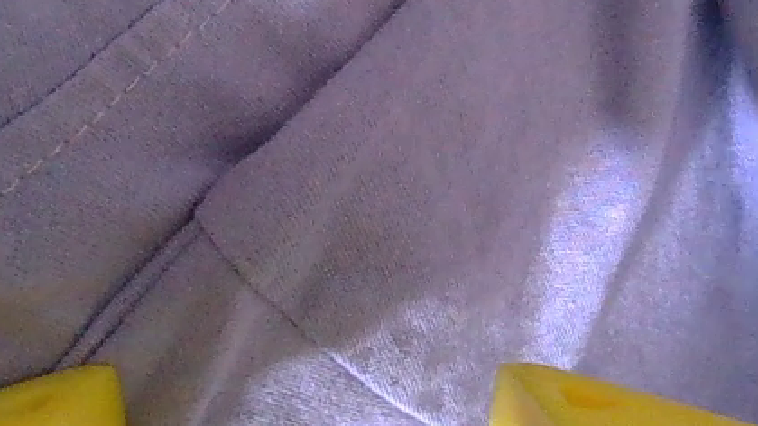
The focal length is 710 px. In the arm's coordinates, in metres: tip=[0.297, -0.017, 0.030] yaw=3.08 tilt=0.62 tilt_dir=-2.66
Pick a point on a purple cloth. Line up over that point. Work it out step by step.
Purple cloth: at (459, 58)
Where the gripper would land: (252, 359)
Gap right in the image ≈ 0.035 m
Gap up in the image ≈ 0.043 m
Image right, in the arm's axes = (cos(yaw), sin(yaw)) = (cos(3.08), sin(3.08)) = (-0.998, 0.062)
Image up, in the arm's axes = (-sin(yaw), cos(yaw)) = (-0.062, -0.998)
Move = gap right · image right + gap up · image up = 0.035 · (-0.998, 0.062) + 0.043 · (-0.062, -0.998) = (-0.038, -0.041) m
New position = tip + move = (0.297, -0.017) + (-0.038, -0.041) = (0.259, -0.058) m
Distance to move = √((-0.038)² + (-0.041)²) = 0.056 m
Lined up before the move (within 0.02 m)? 0.056 ≥ 0.02, so no
